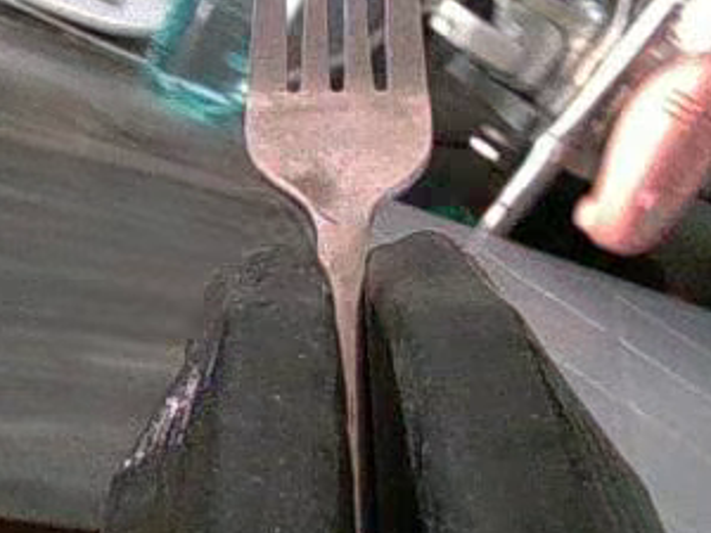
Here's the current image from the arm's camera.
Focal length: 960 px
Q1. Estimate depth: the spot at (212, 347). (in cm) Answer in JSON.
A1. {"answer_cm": 7.3}

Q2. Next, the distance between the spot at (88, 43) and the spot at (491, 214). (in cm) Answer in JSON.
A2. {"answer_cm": 33.1}

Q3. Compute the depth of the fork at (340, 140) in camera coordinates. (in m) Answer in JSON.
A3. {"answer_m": 0.117}

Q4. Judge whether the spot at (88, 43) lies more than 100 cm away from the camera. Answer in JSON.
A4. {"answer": false}

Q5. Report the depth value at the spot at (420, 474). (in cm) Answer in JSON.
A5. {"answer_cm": 6.6}

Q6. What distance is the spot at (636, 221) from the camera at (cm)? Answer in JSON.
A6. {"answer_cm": 68.1}

